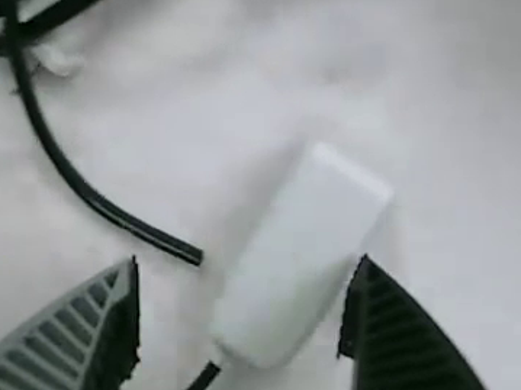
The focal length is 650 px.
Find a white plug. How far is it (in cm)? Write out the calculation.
Location: (305, 239)
Opposite edges: (235, 356), (356, 164)
Size in pixels = √((356 − 235)² + (356 − 164)²) = 227 px
Actual size ≈ 5.6 cm
Distance from the camera = focal length × actual size ÷ size in pixels = 650 × 5.6 ÷ 227 = 16.0 cm
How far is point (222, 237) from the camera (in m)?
0.163
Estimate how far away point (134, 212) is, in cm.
16.9
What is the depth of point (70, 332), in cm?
10.6
